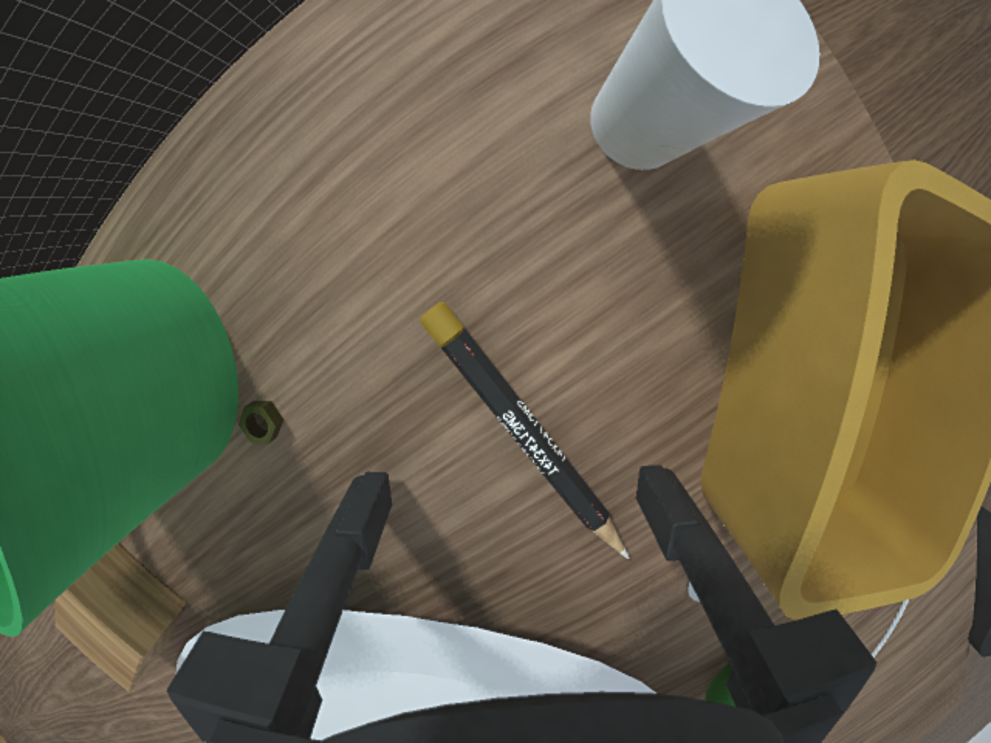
Closer to the jaws, the nut or is it the mug?
The nut
Where does the cylinder sit relative to the end effector, in its frame, along all three axes? No need to be exact.
1 inch right / 4 inches up / 2 inches back
I'm aiming for the bin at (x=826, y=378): left or right from here?
Right
Distance between end-effector fingertips and the block? No need to be exact.
About 7 inches
Which is nearer the gripper, pixel (x=378, y=34) or the pencil?
The pencil
How far left or right of the fingertips is pixel (x=369, y=395)? No need to be exact.
2 inches left
Is pixel (x=290, y=491) right of the gripper or left of it?
Left
